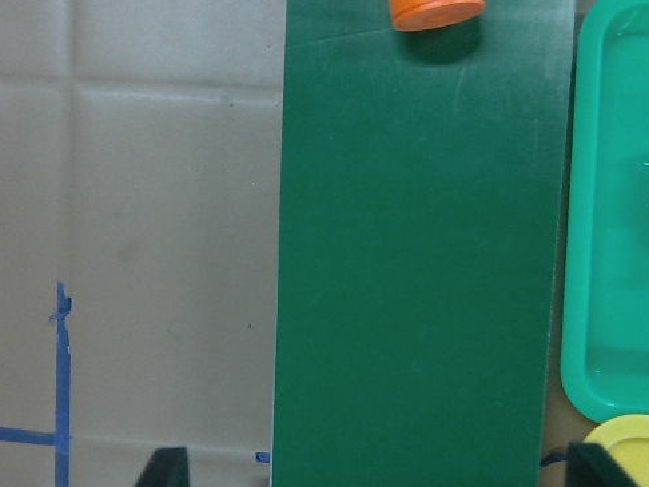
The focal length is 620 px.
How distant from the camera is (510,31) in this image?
12.27 inches

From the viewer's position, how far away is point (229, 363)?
0.419 metres

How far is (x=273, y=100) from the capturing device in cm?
39.7

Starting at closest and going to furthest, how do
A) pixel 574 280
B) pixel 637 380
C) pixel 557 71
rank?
1. pixel 557 71
2. pixel 574 280
3. pixel 637 380

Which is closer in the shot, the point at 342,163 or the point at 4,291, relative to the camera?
the point at 342,163

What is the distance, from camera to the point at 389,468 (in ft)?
1.126

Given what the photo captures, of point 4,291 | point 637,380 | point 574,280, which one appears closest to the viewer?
point 574,280

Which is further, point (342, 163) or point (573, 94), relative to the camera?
point (573, 94)

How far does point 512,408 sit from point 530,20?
0.671ft

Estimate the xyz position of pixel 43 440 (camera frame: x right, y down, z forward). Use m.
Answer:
(-0.197, 0.139, 0.438)

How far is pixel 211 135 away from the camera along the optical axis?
0.404 metres

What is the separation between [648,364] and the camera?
1.287 feet

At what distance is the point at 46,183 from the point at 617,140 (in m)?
0.373

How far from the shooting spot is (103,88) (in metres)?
0.408

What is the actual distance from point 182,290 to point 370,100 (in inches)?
7.32

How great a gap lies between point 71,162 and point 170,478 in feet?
1.091

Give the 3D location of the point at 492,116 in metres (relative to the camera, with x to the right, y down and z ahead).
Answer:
(0.087, -0.066, 0.317)

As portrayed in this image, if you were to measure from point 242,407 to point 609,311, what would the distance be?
0.248 m

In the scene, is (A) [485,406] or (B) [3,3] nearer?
(A) [485,406]

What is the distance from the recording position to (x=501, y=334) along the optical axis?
0.330 metres

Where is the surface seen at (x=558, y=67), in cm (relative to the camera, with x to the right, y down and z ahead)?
(12.0, -9.0, 31.2)

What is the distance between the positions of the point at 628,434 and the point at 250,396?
238 millimetres

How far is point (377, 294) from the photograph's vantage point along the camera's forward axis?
333 millimetres
